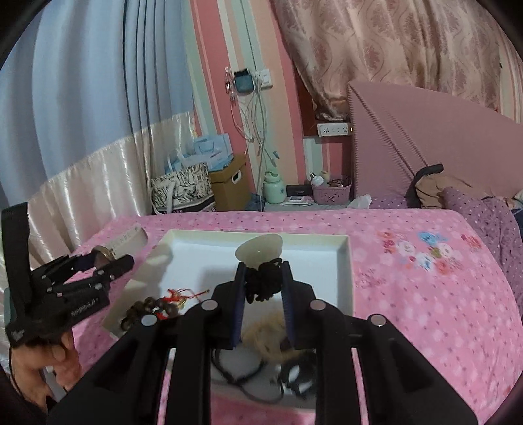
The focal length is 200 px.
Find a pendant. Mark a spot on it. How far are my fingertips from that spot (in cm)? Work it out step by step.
Where the fingertips would meet: at (263, 270), depth: about 12.9 cm
Pendant: at (260, 252), depth: about 13.0 cm
Ahead = object depth - fingertip depth = 13.0 - 12.9 = 0.1 cm
Right of the fingertips: about -0.2 cm
Down from the fingertips: about -1.2 cm
Total distance = sqrt(ahead^2 + right^2 + down^2) = sqrt(0.1^2 + (-0.2)^2 + (-1.2)^2) = 1.2 cm
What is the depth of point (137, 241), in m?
0.207
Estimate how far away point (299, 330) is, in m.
0.063
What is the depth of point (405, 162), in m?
0.725
